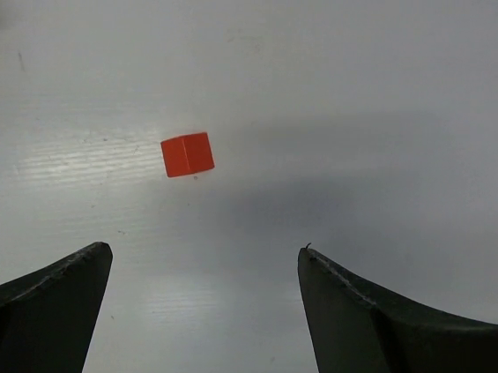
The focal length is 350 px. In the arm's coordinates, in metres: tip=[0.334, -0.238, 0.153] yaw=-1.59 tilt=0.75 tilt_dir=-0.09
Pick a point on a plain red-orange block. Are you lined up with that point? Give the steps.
Plain red-orange block: pixel (187, 153)
Where the gripper would land if it went straight down: (198, 212)
Gap right in the picture ≈ -0.009 m
Gap up in the picture ≈ 0.048 m
Picture right, in the arm's axes = (cos(yaw), sin(yaw)) = (cos(-1.59), sin(-1.59)) = (-0.019, -1.000)
Picture up, in the arm's axes = (-sin(yaw), cos(yaw)) = (1.000, -0.019)
Move = gap right · picture right + gap up · picture up = -0.009 · (-0.019, -1.000) + 0.048 · (1.000, -0.019) = (0.048, 0.008) m
New position = tip + move = (0.334, -0.238) + (0.048, 0.008) = (0.382, -0.230) m
Distance to move = √(0.048² + 0.008²) = 0.049 m
Lined up (within 0.02 m)? 0.049 ≥ 0.02, so no
